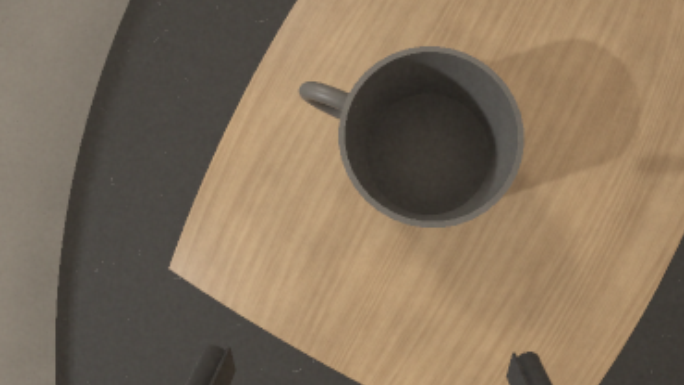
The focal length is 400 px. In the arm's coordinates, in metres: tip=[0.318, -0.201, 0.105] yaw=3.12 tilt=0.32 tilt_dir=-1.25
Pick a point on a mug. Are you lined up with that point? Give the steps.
Mug: pixel (426, 136)
Where the gripper would land: (398, 272)
Offset right in the picture: about 0.016 m
Offset up in the picture: about 0.092 m
Picture right, in the arm's axes = (cos(yaw), sin(yaw)) = (cos(3.12), sin(3.12)) = (-1.000, 0.022)
Picture up, in the arm's axes = (-sin(yaw), cos(yaw)) = (-0.022, -1.000)
Move = offset right * picture right + offset up * picture up = 0.016 * (-1.000, 0.022) + 0.092 * (-0.022, -1.000) = (-0.018, -0.092) m
Goal = tip + move = (0.318, -0.201) + (-0.018, -0.092) = (0.300, -0.293) m
Distance to move = sqrt((-0.018)^2 + (-0.092)^2) = 0.094 m
Lined up (within 0.02 m)? 0.094 >= 0.02, so no
